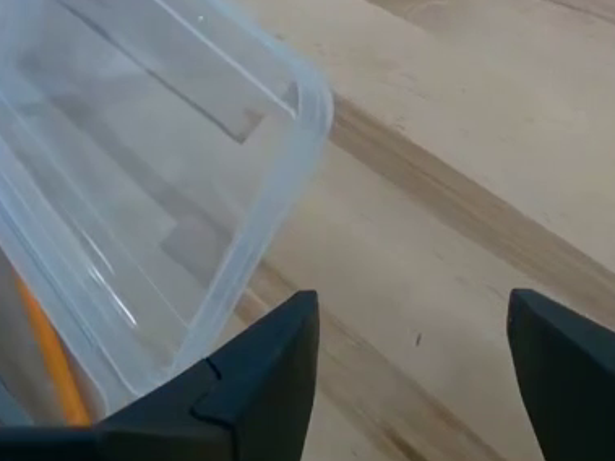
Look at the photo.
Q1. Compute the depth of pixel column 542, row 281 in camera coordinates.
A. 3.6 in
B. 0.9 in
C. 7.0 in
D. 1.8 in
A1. C

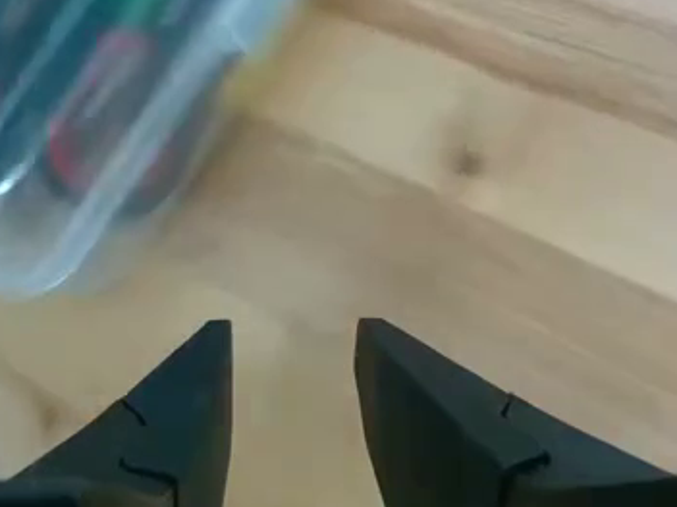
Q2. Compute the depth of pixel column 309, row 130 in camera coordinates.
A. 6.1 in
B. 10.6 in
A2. A

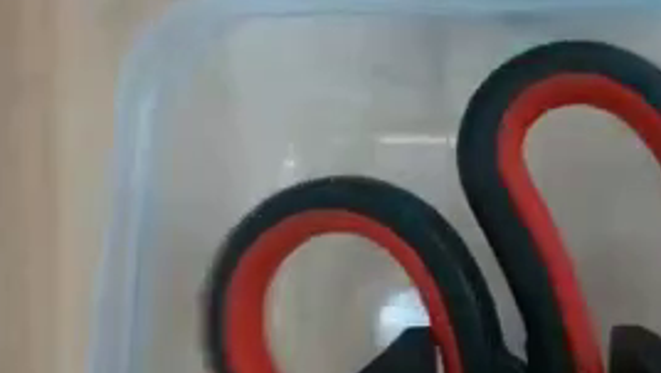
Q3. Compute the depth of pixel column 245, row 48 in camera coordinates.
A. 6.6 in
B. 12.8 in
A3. A

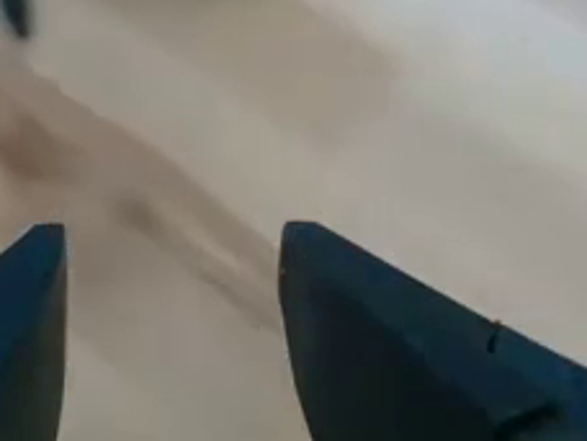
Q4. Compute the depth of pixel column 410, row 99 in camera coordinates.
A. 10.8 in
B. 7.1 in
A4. A

